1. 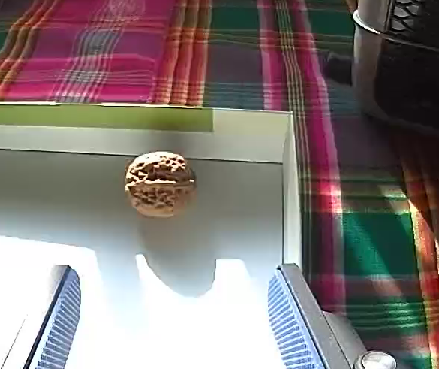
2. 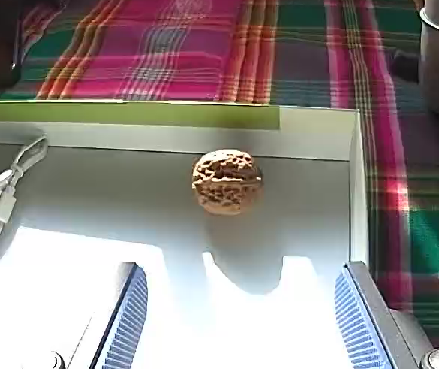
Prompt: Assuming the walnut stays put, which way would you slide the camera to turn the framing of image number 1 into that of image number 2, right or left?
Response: left

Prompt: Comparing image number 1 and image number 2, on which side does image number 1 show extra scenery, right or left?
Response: right

